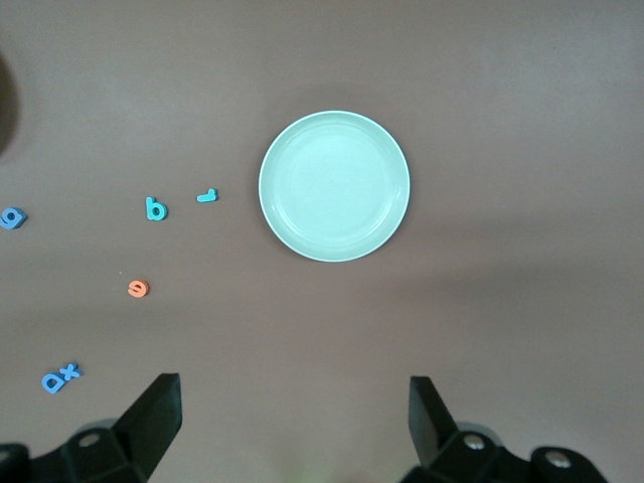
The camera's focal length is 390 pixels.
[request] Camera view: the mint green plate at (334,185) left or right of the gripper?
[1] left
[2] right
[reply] [2]
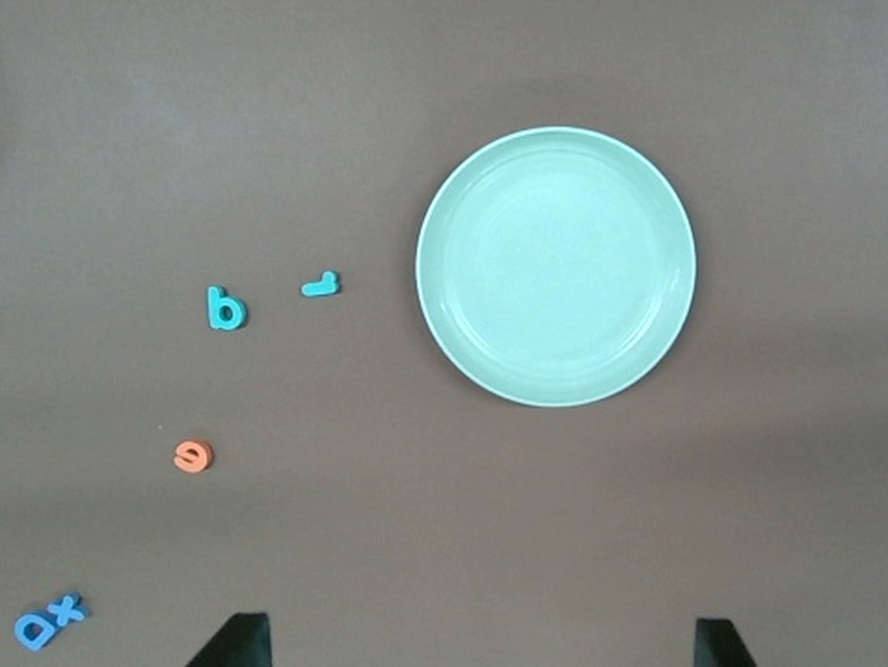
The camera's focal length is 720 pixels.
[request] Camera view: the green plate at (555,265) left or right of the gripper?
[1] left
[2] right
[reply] [2]
